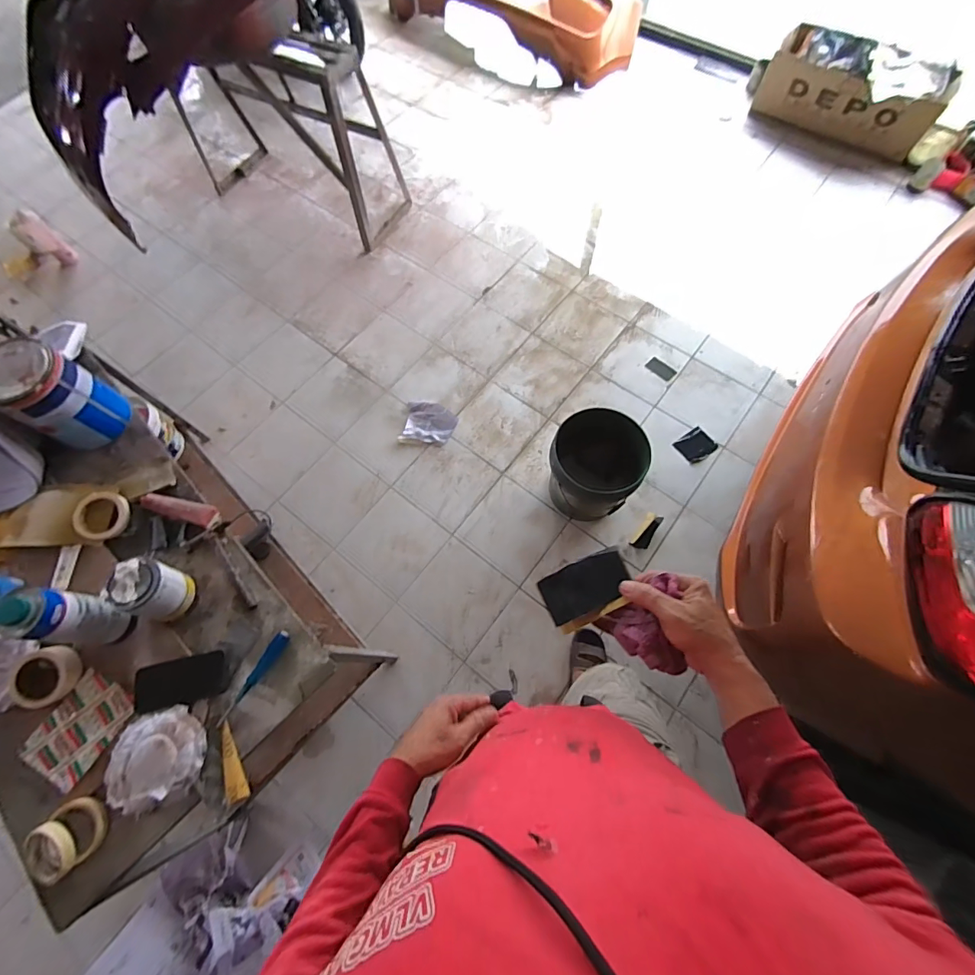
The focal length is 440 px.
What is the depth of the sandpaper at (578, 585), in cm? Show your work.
Edges: (546, 610), (628, 569)
True size across the view ~ 11.1 cm
Size in the image = sqrt((628 - 546)**2 + (610 - 569)**2) = 92 px
Distance from the camera = focal length * true size / size in the image = 440 * 11.1 / 92 = 53.1 cm
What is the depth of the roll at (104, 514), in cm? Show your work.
Edges: (71, 517), (130, 517)
True size across the view ~ 12.9 cm
Size in the image = 130 - 71 = 59 px
Distance from the camera = focal length * true size / size in the image = 440 * 12.9 / 59 = 96.2 cm
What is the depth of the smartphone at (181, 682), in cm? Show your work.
Edges: (133, 694), (228, 672)
True size across the view ~ 19.1 cm
Size in the image = sqrt((228 - 133)**2 + (694 - 672)**2) = 98 px
Distance from the camera = focal length * true size / size in the image = 440 * 19.1 / 98 = 85.8 cm
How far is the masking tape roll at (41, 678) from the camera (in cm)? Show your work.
Edges: (12, 678), (80, 678)
True size across the view ~ 13.0 cm
Size in the image = 80 - 12 = 68 px
Distance from the camera = focal length * true size / size in the image = 440 * 13.0 / 68 = 84.1 cm
